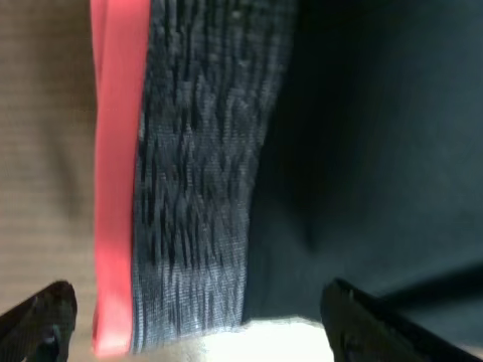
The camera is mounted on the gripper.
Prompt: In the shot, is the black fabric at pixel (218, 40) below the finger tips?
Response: no

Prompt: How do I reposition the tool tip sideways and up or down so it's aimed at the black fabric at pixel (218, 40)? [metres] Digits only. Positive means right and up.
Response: (0.006, 0.067)

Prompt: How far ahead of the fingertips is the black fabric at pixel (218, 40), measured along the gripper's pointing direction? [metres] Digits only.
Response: 0.029

